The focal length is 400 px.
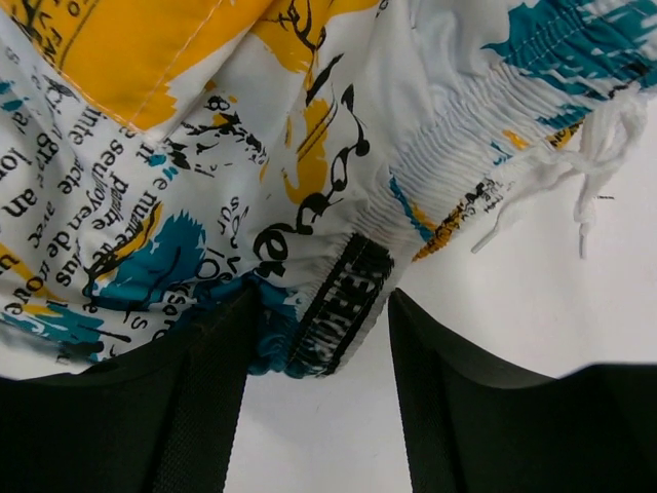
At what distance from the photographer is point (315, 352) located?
0.484ft

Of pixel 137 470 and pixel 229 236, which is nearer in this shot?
pixel 137 470

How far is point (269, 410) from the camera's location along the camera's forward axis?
0.631ft

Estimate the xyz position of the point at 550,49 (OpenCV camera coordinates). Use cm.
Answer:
(5.5, -5.0, 10.2)

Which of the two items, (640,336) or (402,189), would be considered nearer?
(402,189)

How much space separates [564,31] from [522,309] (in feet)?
0.395

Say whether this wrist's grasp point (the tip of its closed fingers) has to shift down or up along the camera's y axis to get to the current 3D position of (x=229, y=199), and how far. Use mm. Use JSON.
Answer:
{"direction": "up", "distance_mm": 33}

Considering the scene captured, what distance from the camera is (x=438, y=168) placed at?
0.387 ft

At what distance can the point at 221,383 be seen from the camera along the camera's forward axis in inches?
4.10

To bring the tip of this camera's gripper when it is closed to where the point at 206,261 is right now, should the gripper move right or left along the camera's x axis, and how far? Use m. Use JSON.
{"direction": "left", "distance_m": 0.038}

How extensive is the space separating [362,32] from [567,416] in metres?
0.101

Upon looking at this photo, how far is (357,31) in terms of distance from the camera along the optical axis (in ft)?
0.350

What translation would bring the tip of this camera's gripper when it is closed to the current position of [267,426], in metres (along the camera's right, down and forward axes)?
(-0.029, 0.071, 0.049)

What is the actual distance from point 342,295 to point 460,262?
0.057 m

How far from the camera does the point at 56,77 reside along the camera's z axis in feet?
0.333

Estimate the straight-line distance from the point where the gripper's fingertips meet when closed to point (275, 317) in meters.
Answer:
0.019

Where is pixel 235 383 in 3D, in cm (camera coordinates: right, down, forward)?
(-3.0, 4.1, 11.8)

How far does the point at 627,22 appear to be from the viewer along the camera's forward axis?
9.5 centimetres

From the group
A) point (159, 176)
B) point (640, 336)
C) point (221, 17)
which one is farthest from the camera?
point (640, 336)

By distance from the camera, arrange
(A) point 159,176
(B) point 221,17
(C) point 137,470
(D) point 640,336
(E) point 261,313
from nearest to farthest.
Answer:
1. (C) point 137,470
2. (B) point 221,17
3. (A) point 159,176
4. (E) point 261,313
5. (D) point 640,336

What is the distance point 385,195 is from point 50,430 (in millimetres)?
96

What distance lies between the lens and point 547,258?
171 mm

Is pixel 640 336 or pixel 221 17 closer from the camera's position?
pixel 221 17

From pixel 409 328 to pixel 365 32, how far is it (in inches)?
3.13

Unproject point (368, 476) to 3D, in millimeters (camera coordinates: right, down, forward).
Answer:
(17, 134, 230)

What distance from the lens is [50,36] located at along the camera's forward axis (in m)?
0.094
